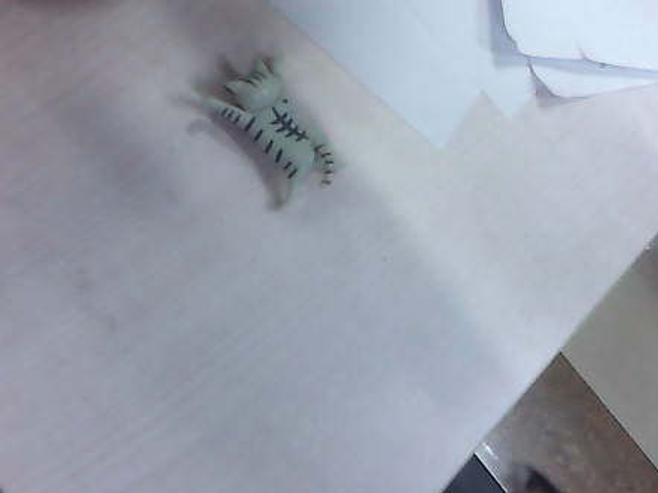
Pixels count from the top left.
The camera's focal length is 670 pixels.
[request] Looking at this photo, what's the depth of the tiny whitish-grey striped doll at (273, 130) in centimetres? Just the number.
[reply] 26.0
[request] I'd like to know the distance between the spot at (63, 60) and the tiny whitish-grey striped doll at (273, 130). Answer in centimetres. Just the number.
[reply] 8.1
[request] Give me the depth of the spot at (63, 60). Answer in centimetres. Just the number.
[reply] 24.7
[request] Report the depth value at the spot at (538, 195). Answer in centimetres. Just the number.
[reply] 31.2
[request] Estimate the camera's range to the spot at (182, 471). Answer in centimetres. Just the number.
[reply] 24.3
